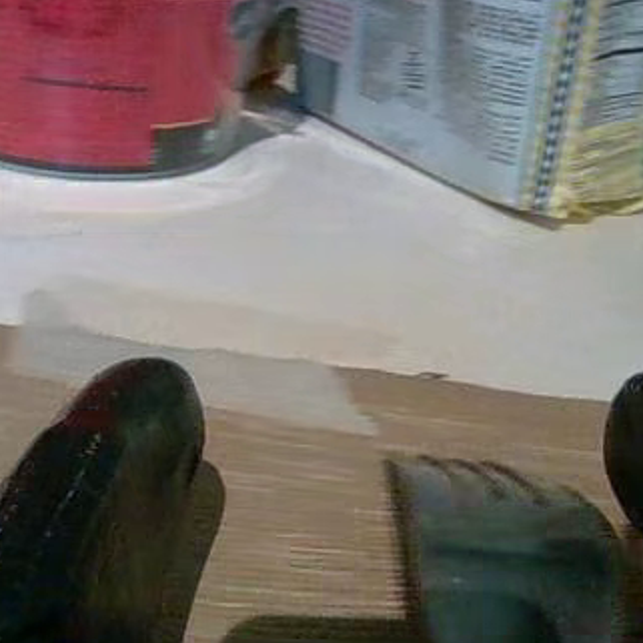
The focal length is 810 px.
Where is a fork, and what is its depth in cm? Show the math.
Pixel: (509, 597)
Endpoints: (425, 633), (615, 603)
Size in the image = sqrt((615 - 425)**2 + (633 - 603)**2) = 192 px
Actual size ~ 2.7 cm
Depth = focal length * actual size / size in the image = 810 * 2.7 / 192 = 11.4 cm
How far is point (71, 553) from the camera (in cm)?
6.5
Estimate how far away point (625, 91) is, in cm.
25.5
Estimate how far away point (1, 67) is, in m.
0.211
